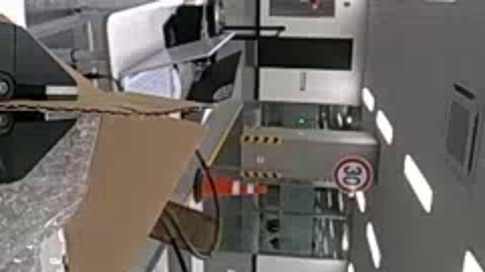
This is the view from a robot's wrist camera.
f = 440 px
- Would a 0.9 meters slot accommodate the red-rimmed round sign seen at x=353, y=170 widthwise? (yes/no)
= Yes
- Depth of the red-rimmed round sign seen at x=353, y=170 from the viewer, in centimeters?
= 524.7
